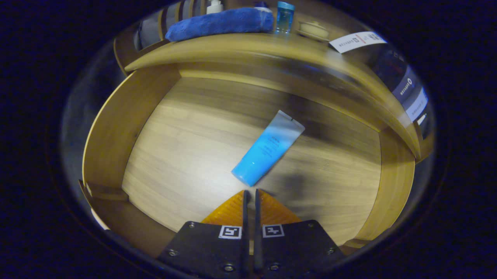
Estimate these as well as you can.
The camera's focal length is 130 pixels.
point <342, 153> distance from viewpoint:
7 inches.
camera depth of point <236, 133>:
7 inches.
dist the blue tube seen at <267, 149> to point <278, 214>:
3 inches.
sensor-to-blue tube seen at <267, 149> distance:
6 inches.
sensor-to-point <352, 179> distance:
6 inches.
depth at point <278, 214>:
4 inches.
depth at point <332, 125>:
7 inches.
